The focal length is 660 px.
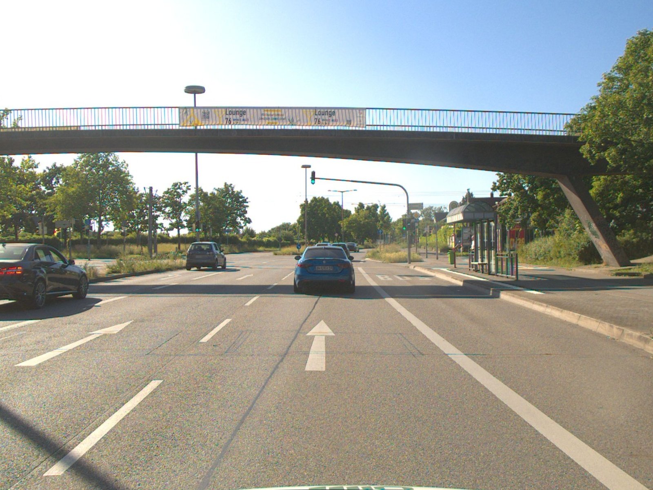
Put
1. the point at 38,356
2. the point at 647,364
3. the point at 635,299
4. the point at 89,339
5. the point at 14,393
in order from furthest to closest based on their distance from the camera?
1. the point at 635,299
2. the point at 89,339
3. the point at 38,356
4. the point at 647,364
5. the point at 14,393

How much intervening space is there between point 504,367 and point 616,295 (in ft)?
29.1

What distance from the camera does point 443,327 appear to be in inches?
477

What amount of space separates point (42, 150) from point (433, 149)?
1735 centimetres

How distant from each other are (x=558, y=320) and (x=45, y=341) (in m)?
9.39

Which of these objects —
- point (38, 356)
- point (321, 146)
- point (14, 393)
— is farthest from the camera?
point (321, 146)

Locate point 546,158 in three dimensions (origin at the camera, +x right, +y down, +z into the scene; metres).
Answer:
(9.74, -3.65, 29.20)

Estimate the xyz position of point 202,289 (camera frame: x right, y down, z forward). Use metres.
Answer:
(-4.13, 1.40, 21.97)

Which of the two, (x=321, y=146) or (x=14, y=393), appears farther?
(x=321, y=146)

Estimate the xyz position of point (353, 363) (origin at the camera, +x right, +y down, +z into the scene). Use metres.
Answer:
(0.35, 1.47, 8.60)

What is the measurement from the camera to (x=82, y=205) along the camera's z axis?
75.2 meters

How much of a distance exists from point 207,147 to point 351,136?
6.42m

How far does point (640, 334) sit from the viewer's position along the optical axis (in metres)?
10.2

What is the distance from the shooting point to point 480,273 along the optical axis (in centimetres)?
2613

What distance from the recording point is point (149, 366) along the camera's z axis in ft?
27.7

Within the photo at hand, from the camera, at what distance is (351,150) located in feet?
96.0

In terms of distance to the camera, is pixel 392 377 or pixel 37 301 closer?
pixel 392 377

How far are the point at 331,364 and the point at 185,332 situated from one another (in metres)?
3.91

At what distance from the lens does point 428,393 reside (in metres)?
7.00

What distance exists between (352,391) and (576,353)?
392cm

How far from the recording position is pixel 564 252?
34.6 meters

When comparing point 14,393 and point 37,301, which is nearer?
point 14,393

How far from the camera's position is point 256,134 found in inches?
1103
